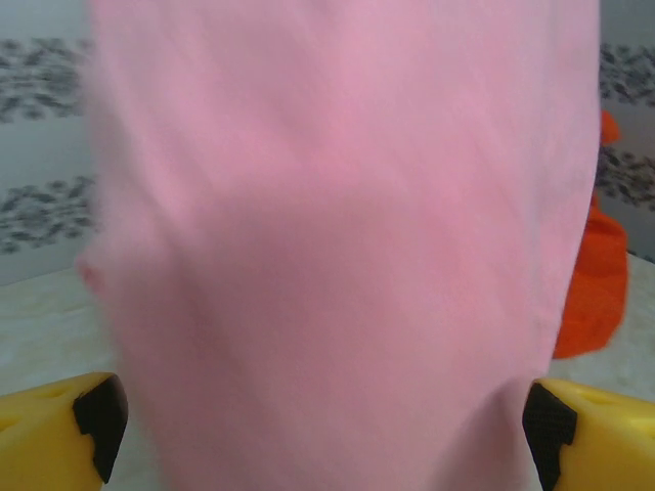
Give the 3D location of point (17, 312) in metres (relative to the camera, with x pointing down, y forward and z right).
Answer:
(0.064, 0.399, -0.303)

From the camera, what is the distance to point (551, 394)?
0.084m

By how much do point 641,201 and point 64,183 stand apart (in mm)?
748

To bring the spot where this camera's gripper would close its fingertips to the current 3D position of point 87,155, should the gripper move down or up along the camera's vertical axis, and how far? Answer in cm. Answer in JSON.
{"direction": "up", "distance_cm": 13.3}

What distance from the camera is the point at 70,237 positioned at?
45.1cm

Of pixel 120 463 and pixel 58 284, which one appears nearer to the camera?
pixel 120 463

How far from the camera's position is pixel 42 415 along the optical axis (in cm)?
7.0

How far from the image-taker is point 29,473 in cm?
6.6

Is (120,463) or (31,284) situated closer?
(120,463)

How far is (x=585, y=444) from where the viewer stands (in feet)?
0.243

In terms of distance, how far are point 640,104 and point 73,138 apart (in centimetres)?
71.1

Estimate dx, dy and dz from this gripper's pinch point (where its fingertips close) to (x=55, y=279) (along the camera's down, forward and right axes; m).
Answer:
(0.000, 0.352, -0.297)

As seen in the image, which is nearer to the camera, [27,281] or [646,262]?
[27,281]

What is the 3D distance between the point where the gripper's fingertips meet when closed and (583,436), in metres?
0.052

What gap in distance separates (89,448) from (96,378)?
0.014m

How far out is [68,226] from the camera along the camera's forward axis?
0.445 m

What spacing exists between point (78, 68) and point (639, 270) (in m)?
0.683

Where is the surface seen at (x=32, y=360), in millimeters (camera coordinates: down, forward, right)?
(98, 350, -254)

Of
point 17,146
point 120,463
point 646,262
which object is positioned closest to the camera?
point 120,463

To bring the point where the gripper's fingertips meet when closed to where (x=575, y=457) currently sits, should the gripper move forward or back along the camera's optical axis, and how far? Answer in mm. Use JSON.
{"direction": "back", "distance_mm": 17}

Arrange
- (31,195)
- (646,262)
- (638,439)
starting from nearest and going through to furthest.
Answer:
(638,439) → (31,195) → (646,262)

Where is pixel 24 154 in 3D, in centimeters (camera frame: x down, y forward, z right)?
(-9.3, 39.3, -29.3)

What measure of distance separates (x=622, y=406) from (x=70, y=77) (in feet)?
1.559

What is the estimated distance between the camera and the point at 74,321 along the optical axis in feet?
1.287

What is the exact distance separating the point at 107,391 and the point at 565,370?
0.393 metres

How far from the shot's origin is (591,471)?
73mm

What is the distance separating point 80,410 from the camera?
0.079 metres
